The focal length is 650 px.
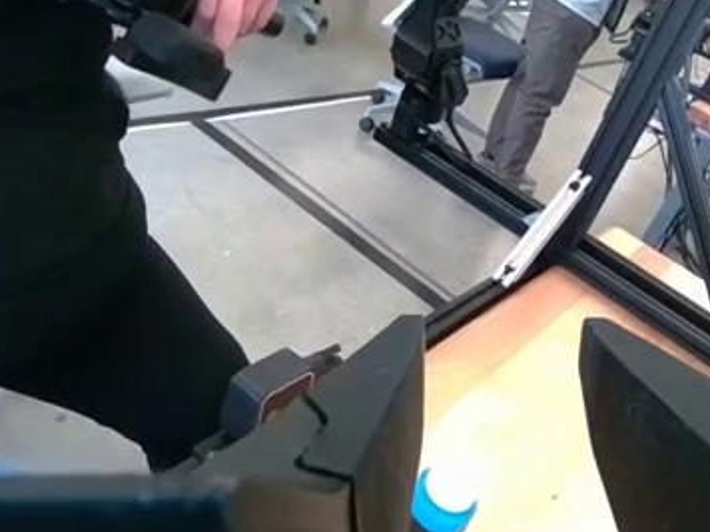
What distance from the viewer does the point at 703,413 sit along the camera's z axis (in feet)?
0.221

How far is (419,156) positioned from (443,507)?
55.9cm

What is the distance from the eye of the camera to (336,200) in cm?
237.8

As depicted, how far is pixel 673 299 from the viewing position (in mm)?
679

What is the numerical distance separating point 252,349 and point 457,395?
122.8 cm

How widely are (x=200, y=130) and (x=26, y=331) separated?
2.154m

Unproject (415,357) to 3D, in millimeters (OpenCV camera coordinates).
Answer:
(9, 13, 90)

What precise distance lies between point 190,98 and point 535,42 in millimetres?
1409

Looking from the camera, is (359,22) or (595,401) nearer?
(595,401)

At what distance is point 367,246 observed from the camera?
2.190m

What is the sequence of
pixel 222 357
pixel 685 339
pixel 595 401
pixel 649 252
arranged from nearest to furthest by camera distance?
pixel 595 401, pixel 222 357, pixel 685 339, pixel 649 252

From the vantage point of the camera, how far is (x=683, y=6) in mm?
556

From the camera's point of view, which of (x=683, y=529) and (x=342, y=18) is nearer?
(x=683, y=529)

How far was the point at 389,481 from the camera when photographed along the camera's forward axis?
77 mm

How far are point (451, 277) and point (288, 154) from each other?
849 millimetres

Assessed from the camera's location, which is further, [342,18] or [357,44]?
[342,18]

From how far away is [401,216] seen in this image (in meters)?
2.416

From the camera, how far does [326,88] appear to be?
3220 millimetres

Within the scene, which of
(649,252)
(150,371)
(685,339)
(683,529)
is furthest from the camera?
(649,252)

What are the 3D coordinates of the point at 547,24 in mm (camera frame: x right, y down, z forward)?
(649, -815, 2081)

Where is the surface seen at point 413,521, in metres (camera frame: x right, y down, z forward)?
(0.031, 0.128, 0.329)

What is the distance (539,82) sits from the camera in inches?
87.86

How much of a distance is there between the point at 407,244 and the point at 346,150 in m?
0.666
